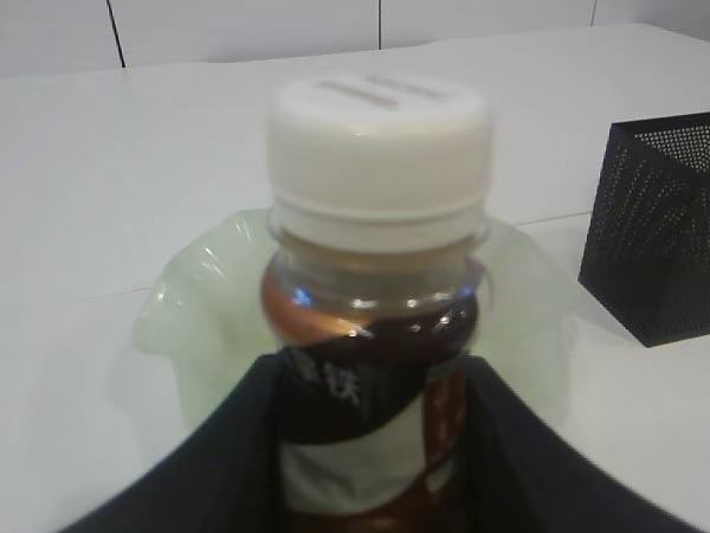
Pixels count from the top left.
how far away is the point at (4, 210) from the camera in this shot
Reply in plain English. Somewhere near 51 centimeters.
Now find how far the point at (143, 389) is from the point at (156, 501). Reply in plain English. About 27 centimeters apart.
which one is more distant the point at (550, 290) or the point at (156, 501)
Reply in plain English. That would be the point at (550, 290).
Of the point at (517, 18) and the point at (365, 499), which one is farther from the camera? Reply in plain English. The point at (517, 18) lies farther out.
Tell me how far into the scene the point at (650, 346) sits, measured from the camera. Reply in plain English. Approximately 34 centimeters.
